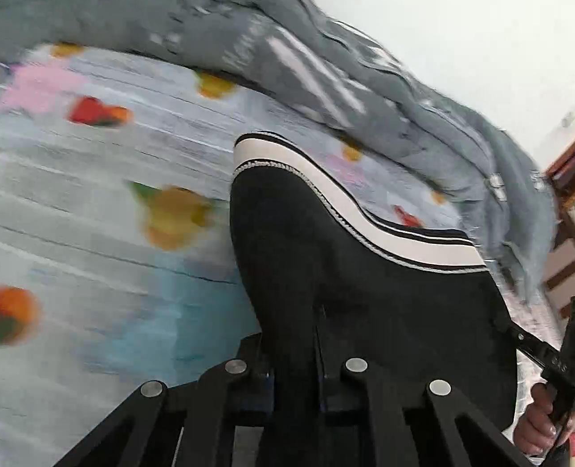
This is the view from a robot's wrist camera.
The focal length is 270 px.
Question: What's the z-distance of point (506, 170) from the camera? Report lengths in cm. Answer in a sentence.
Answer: The depth is 57.0 cm.

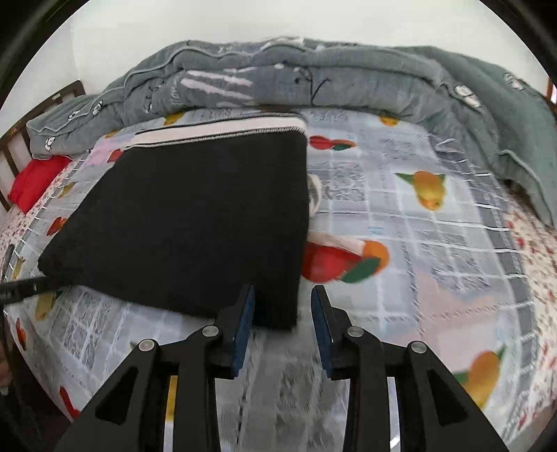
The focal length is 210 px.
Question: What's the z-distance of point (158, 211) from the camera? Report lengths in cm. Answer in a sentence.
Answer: The depth is 17.8 cm.

